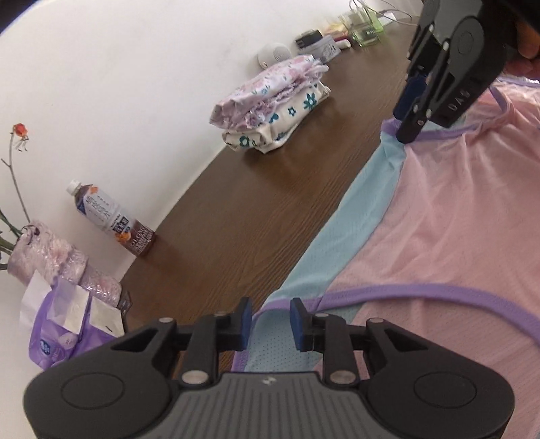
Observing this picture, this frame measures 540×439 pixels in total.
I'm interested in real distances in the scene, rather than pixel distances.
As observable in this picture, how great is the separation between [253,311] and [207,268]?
106 mm

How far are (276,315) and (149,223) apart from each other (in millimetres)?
423

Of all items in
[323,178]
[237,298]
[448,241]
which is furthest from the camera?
[323,178]

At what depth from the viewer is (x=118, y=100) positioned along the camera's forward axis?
386 millimetres

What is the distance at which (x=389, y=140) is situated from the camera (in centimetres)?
21.9

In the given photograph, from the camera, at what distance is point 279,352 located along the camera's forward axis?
6.59 inches

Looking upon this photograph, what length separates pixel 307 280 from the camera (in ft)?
0.610

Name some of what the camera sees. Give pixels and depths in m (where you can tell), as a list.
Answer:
- pink mesh garment (456,209)
- brown table (253,209): 0.307 m

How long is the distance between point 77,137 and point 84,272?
0.882ft

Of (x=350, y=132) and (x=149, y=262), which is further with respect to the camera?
(x=149, y=262)

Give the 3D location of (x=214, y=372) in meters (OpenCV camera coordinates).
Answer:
(-0.015, 0.036, 0.063)

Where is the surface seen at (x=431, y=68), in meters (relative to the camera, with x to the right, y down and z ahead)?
(0.137, -0.150, 0.141)

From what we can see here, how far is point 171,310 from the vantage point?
11.46 inches

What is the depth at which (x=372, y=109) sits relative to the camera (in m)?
0.283

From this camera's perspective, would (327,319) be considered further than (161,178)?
No

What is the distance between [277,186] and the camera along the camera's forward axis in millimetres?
304

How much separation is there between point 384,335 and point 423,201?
0.430 ft

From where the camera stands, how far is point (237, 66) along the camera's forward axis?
49.8cm
